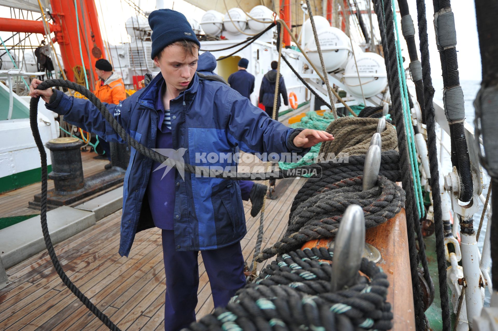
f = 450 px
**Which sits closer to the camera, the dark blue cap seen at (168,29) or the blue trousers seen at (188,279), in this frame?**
The dark blue cap.

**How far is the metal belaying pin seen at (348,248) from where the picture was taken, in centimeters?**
Roughly 92 centimeters.

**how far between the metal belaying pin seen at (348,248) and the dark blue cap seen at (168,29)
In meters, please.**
Roughly 1.16 meters.

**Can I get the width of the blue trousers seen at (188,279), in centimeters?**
Roughly 41 centimeters.

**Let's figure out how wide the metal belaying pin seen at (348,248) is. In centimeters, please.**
Roughly 6 centimeters.

